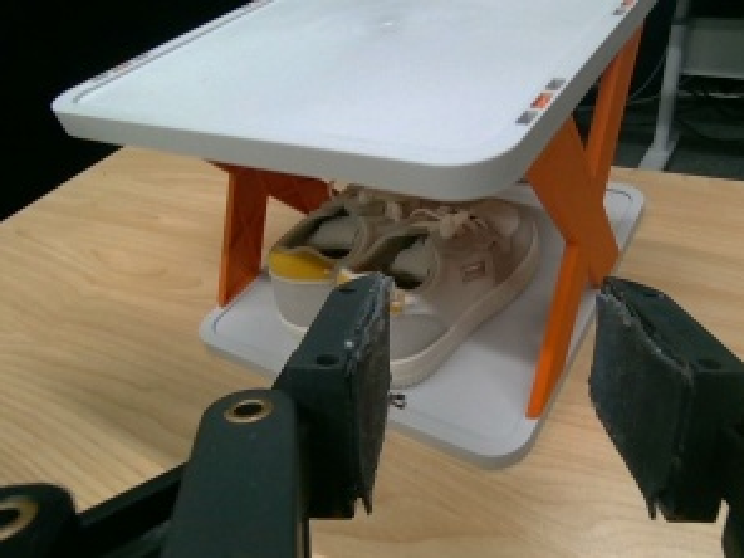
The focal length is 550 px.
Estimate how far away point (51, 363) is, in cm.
37.9
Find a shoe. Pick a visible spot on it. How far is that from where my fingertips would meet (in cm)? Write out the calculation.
Where the fingertips would meet: pixel (492, 333), depth ~ 11.2 cm
Shoe: pixel (458, 255), depth ~ 30.5 cm
Forward = object depth - fingertip depth = 30.5 - 11.2 = 19.3 cm
Right of the fingertips ~ -0.3 cm
Down from the fingertips ~ -3.2 cm
Distance = sqrt(forward**2 + right**2 + down**2) = sqrt(19.3**2 + (-0.3)**2 + (-3.2)**2) = 19.6 cm
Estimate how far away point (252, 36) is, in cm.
30.6
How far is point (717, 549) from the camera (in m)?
0.24
